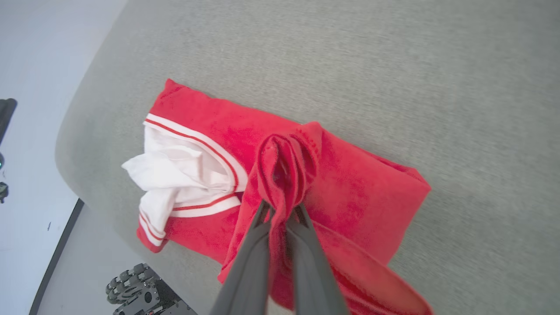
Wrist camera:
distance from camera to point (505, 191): 6 inches
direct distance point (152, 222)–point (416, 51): 12 inches
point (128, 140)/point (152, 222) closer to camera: point (152, 222)
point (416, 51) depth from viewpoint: 8 inches
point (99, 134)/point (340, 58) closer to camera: point (340, 58)
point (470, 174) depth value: 6 inches
